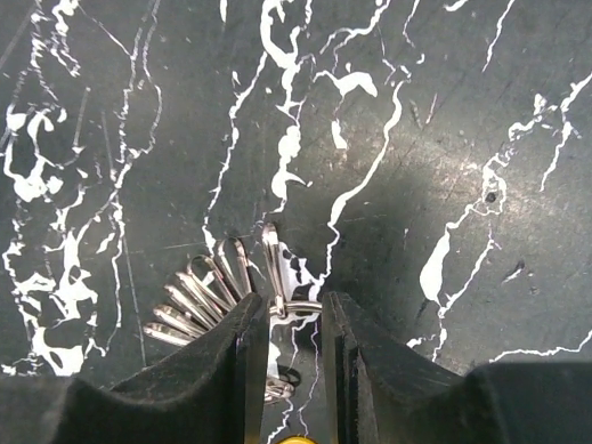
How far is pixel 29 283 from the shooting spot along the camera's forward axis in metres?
0.21

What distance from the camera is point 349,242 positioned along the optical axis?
0.584ft

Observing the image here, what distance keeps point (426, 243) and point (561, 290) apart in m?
0.05

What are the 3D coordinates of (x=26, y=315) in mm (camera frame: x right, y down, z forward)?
(-128, 45, 212)

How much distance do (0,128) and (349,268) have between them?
171mm

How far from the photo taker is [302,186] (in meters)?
0.18

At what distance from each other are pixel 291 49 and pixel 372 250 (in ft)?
0.28

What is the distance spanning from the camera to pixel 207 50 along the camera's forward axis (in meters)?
0.19

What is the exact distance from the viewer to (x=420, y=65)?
169 mm

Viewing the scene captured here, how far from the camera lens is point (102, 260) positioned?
20.2 centimetres

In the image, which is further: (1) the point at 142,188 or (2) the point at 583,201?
(1) the point at 142,188

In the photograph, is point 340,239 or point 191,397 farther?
point 340,239

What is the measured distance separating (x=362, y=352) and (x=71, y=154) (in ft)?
0.55

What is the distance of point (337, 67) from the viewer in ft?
0.57

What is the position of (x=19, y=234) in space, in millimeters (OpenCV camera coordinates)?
(-129, 6, 210)

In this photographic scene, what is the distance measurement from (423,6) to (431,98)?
3.4 cm

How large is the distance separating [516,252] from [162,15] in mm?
169

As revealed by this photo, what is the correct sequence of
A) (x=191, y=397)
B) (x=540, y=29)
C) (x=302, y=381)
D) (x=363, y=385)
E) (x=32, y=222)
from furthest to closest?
(x=32, y=222)
(x=302, y=381)
(x=540, y=29)
(x=363, y=385)
(x=191, y=397)

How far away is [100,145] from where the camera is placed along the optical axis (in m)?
0.20

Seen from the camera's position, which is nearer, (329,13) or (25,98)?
(329,13)

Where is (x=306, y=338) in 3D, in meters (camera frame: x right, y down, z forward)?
(0.004, 0.048, 0.184)

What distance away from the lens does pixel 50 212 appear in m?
0.21

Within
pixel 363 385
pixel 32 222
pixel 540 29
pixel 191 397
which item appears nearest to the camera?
pixel 191 397
